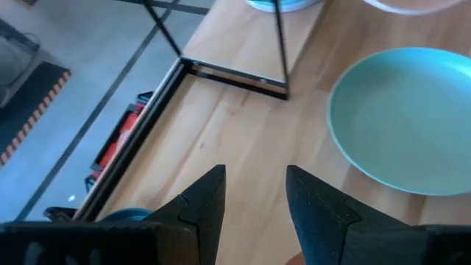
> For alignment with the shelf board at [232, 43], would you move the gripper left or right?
left
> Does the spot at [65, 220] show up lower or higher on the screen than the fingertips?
lower
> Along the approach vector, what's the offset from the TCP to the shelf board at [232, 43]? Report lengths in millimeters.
around 327 mm
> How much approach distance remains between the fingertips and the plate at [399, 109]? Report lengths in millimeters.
around 217 mm
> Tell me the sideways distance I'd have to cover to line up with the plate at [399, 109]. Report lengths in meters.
0.210 m right
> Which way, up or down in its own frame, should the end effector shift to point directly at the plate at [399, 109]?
down
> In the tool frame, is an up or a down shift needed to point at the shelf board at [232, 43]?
up
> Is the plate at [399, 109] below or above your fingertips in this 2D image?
above
